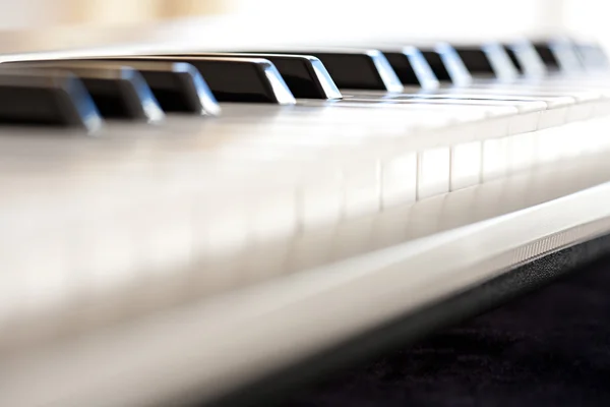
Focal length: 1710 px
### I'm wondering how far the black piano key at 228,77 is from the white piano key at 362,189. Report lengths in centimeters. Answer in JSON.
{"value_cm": 12.2}

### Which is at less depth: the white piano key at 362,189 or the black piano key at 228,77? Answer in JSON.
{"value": "white piano key"}

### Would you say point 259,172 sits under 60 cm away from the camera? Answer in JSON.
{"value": true}

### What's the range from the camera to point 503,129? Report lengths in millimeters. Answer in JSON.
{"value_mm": 628}

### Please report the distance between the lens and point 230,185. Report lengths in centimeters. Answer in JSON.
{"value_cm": 46.3}

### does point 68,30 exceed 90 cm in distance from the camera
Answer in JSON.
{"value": false}

